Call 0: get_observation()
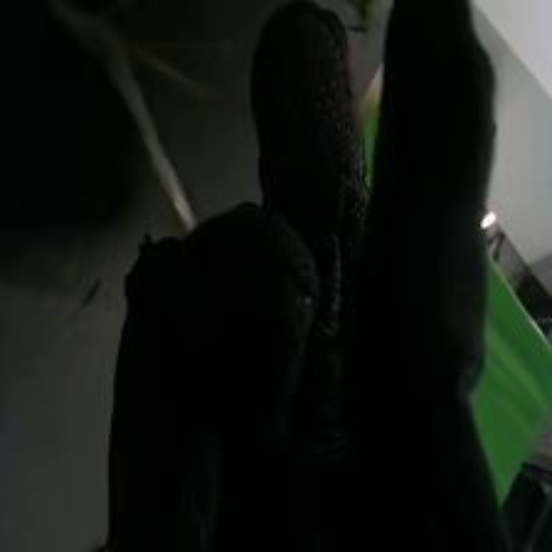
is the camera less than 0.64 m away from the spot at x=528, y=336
No

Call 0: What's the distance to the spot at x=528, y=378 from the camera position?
1.25 m

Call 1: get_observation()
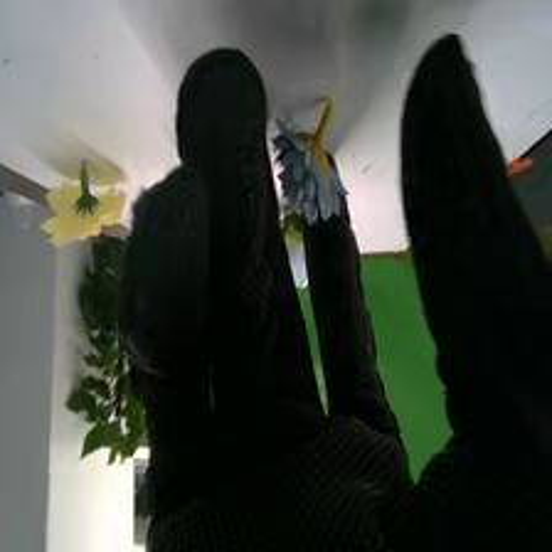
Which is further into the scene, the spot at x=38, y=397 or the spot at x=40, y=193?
The spot at x=38, y=397

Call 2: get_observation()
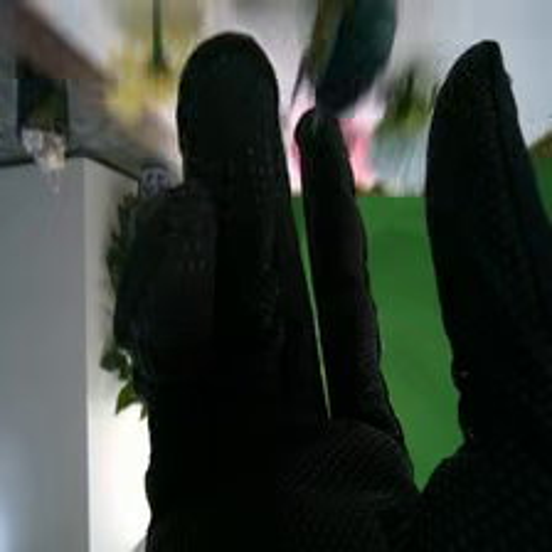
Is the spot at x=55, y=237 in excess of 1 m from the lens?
Yes

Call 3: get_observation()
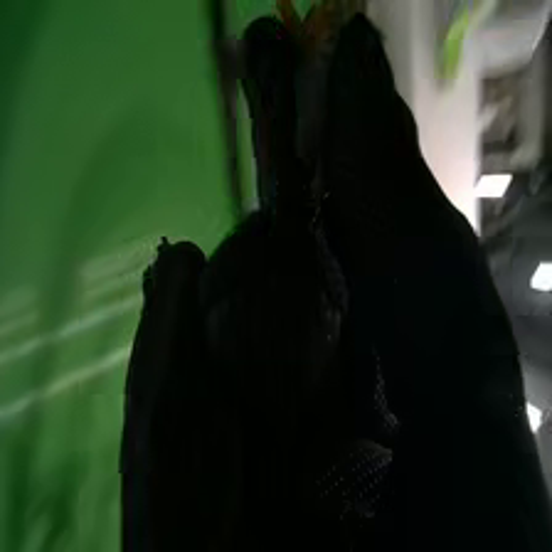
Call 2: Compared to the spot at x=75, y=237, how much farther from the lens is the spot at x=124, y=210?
0.41 m

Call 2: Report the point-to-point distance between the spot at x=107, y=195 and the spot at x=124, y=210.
0.22 m

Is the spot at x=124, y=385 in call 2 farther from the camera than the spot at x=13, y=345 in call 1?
Yes

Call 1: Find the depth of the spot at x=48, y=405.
2.32 m

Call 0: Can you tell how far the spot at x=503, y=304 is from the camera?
1.27 m

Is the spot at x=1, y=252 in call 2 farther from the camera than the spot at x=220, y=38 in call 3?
Yes

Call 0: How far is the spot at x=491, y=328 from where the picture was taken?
1.26 m

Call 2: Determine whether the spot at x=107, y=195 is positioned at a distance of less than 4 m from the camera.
Yes

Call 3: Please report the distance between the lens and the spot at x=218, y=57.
0.34 m

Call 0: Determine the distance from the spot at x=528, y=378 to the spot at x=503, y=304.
0.21 m

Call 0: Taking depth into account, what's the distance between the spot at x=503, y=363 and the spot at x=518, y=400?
0.11 m

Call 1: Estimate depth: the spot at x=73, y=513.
2.52 m

